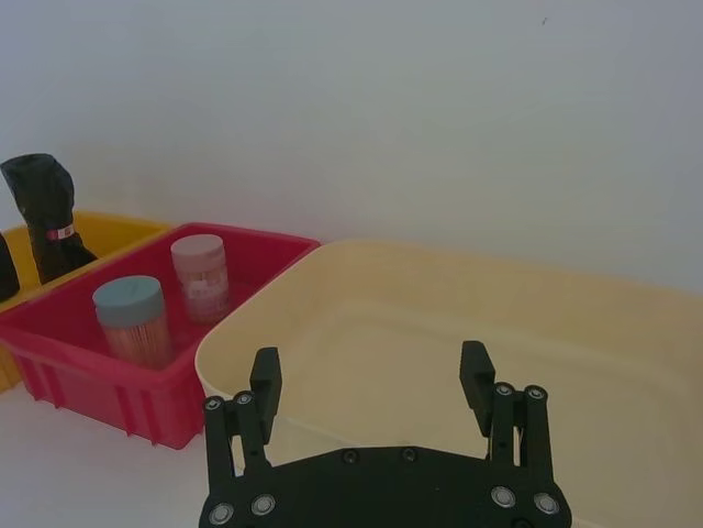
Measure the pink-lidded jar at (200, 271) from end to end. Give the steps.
Real size ≈ 8.8 cm
Endpoints: (195, 236), (208, 322)
Size in the image = √((208 - 195)² + (322 - 236)²) = 87 px
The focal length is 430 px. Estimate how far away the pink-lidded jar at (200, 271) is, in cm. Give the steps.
Distance from the camera = focal length · real size / size in the image = 430 · 8.8 / 87 = 43.5 cm
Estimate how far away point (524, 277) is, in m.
0.41
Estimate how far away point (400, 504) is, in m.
0.10
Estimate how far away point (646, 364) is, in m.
0.38
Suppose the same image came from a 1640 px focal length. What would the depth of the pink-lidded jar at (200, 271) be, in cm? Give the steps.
Distance from the camera = focal length · real size / size in the image = 1640 · 8.8 / 87 = 165.9 cm
